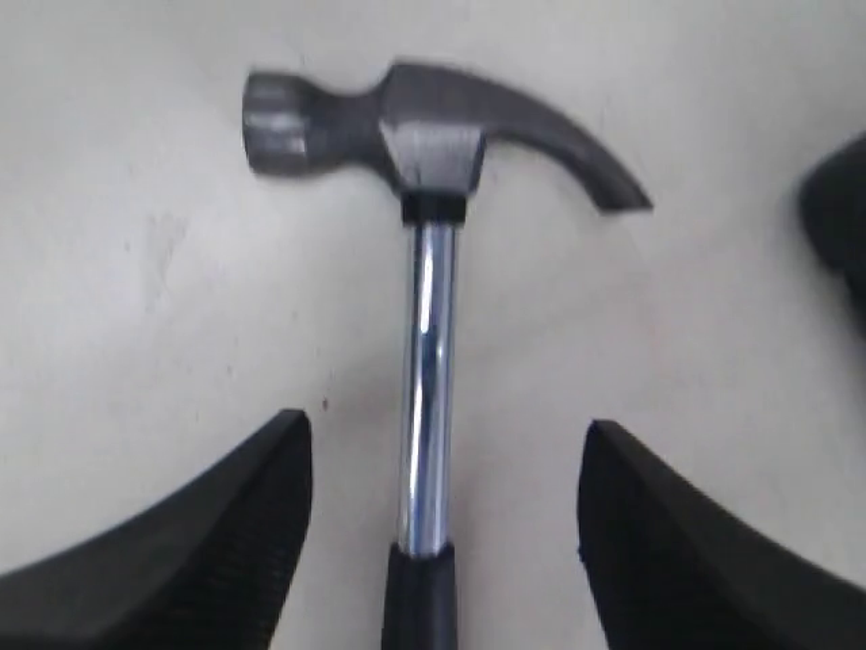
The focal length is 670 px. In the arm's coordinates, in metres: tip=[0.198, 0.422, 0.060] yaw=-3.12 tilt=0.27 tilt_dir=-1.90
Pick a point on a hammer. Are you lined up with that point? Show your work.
Hammer: pixel (422, 127)
Going straight down, the gripper lands at: (416, 410)
Offset right in the picture ≈ -0.001 m
Offset up in the picture ≈ 0.069 m
Picture right, in the arm's axes = (cos(yaw), sin(yaw)) = (cos(-3.12), sin(-3.12)) = (-1.000, -0.022)
Picture up, in the arm's axes = (-sin(yaw), cos(yaw)) = (0.022, -1.000)
Move = offset right · picture right + offset up · picture up = -0.001 · (-1.000, -0.022) + 0.069 · (0.022, -1.000) = (0.003, -0.069) m
Goal = tip + move = (0.198, 0.422) + (0.003, -0.069) = (0.201, 0.353) m
Length of the move = √(0.003² + (-0.069)²) = 0.069 m
Lined up (within 0.02 m)? 0.069 ≥ 0.02, so no
